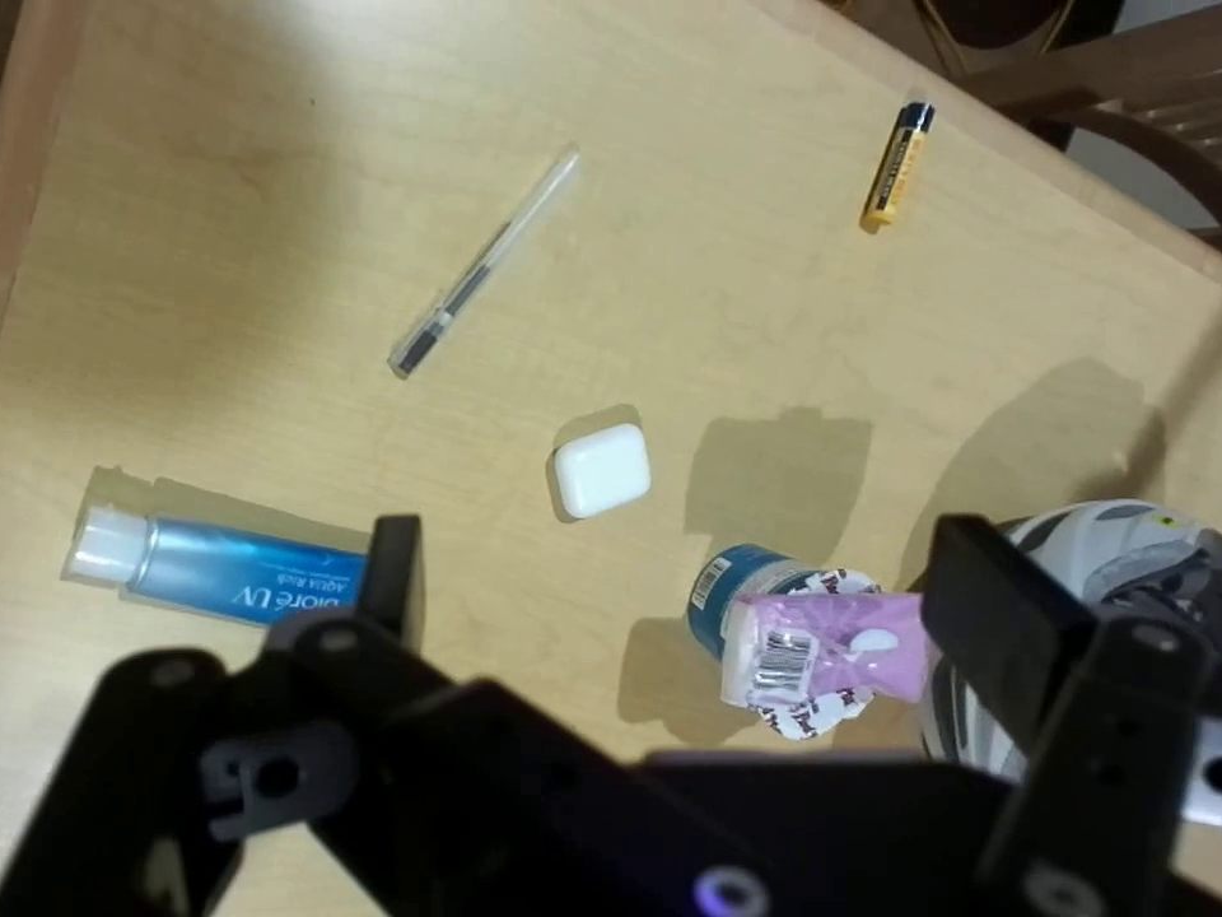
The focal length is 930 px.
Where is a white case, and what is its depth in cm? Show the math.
Position in the image: (603, 469)
Endpoints: (550, 486), (648, 458)
Apparent span = sqrt((648 - 550)^2 + (486 - 458)^2) = 102 px
Actual span: about 5.5 cm
Depth = focal length * actual span / apparent span = 930 * 5.5 / 102 = 50.1 cm
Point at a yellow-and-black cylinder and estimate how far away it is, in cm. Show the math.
Position in the image: (895, 170)
Endpoints: (872, 229), (922, 101)
Apparent span = sqrt((922 - 872)^2 + (229 - 101)^2) = 137 px
Actual span: about 7.4 cm
Depth = focal length * actual span / apparent span = 930 * 7.4 / 137 = 50.2 cm
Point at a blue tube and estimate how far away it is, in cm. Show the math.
Position in the image: (232, 569)
Endpoints: (207, 613), (223, 528)
Apparent span = sqrt((223 - 207)^2 + (613 - 528)^2) = 86 px
Actual span: about 4.2 cm
Depth = focal length * actual span / apparent span = 930 * 4.2 / 86 = 45.4 cm
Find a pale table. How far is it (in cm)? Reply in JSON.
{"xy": [728, 294], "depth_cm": 52.1}
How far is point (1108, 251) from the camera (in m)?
0.62
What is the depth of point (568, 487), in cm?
50.0
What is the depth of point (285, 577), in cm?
44.8
